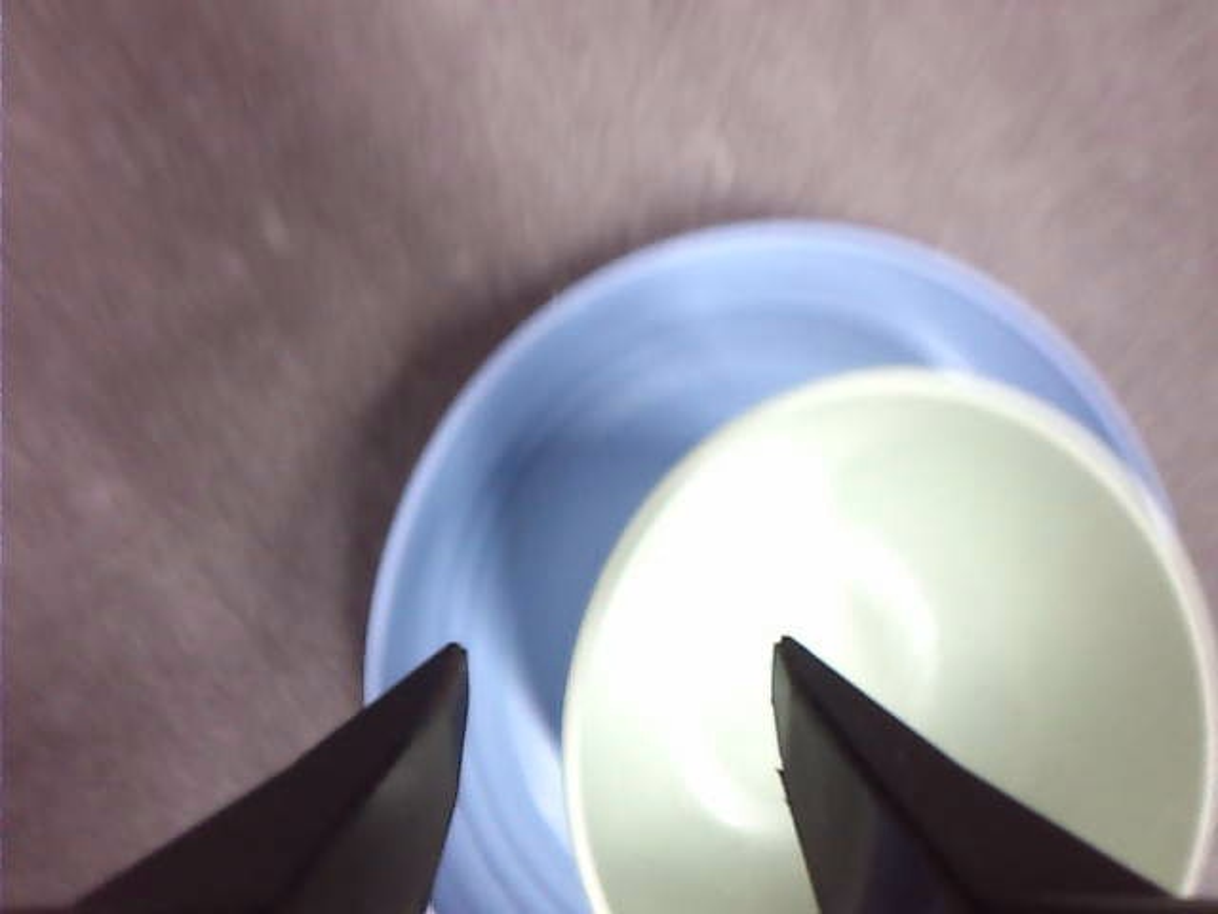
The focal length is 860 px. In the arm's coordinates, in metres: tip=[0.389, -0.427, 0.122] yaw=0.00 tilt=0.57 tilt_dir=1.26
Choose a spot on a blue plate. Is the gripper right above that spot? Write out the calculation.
Blue plate: pixel (495, 555)
Spot straight below the gripper: (593, 656)
Offset right in the picture ≈ -0.016 m
Offset up in the picture ≈ 0.022 m
Picture right, in the arm's axes = (cos(yaw), sin(yaw)) = (cos(0.00), sin(0.00)) = (1.000, 0.000)
Picture up, in the arm's axes = (-sin(yaw), cos(yaw)) = (0.000, 1.000)
Move = offset right × picture right + offset up × picture up = -0.016 × (1.000, 0.000) + 0.022 × (0.000, 1.000) = (-0.016, 0.022) m
Goal = tip + move = (0.389, -0.427) + (-0.016, 0.022) = (0.373, -0.405) m
Distance to move = √((-0.016)² + 0.022²) = 0.027 m
Lined up (within 0.02 m)? 0.027 ≥ 0.02, so no
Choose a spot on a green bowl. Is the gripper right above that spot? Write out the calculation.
Green bowl: pixel (897, 627)
Spot straight below the gripper: (593, 656)
Offset right in the picture ≈ 0.087 m
Offset up in the picture ≈ 0.004 m
Picture right, in the arm's axes = (cos(yaw), sin(yaw)) = (cos(0.00), sin(0.00)) = (1.000, 0.000)
Picture up, in the arm's axes = (-sin(yaw), cos(yaw)) = (0.000, 1.000)
Move = offset right × picture right + offset up × picture up = 0.087 × (1.000, 0.000) + 0.004 × (0.000, 1.000) = (0.087, 0.004) m
Goal = tip + move = (0.389, -0.427) + (0.087, 0.004) = (0.476, -0.423) m
Distance to move = √(0.087² + 0.004²) = 0.087 m
Lined up (within 0.02 m)? 0.087 ≥ 0.02, so no
